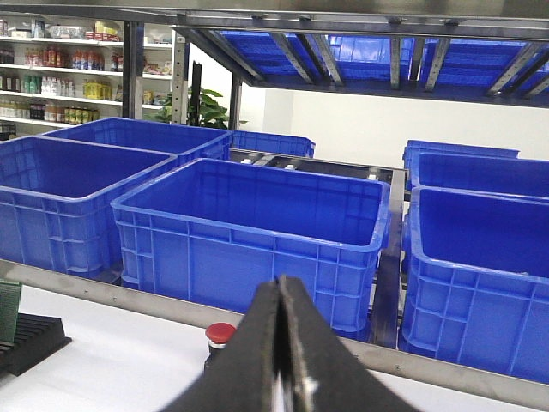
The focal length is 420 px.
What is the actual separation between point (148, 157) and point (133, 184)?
0.20 meters

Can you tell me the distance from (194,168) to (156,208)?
0.517 ft

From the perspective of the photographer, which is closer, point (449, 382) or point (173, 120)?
point (449, 382)

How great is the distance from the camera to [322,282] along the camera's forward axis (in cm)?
60.7

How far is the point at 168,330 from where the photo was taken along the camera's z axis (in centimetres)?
65.9

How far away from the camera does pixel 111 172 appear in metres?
1.03

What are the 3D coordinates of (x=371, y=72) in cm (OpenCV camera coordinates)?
(50.7, -63.3, 217.1)

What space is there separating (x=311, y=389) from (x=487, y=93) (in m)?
2.44

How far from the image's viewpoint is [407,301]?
61.3cm

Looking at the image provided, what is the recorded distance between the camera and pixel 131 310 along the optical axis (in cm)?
71.4

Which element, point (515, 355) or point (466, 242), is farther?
point (466, 242)

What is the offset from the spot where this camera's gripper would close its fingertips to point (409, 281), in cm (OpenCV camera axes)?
(19.3, 9.0, 48.9)

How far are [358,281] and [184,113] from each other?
149.1 cm

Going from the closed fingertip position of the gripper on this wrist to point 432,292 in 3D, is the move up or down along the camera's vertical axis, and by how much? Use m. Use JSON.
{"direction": "down", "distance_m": 0.095}

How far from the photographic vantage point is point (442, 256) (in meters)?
0.86

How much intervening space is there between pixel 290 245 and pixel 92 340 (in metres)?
0.32

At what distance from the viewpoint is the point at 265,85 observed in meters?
2.56

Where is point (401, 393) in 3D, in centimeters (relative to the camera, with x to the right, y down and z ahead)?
(16.9, 25.8, 55.8)

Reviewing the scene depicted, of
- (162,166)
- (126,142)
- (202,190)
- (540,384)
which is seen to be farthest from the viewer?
(126,142)

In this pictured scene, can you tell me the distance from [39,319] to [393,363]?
499 mm

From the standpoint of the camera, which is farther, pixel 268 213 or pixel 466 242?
pixel 268 213

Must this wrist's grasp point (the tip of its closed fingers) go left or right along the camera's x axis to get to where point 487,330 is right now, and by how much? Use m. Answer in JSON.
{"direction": "right", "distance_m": 0.278}

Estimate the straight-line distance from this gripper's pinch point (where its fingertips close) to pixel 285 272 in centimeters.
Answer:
51.0

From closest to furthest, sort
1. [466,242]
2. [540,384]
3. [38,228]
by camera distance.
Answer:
1. [540,384]
2. [38,228]
3. [466,242]

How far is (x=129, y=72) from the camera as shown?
59.40 inches

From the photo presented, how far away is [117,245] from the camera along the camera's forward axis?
0.79 meters

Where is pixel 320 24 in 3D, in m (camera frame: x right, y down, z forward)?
(0.168, -0.594, 1.471)
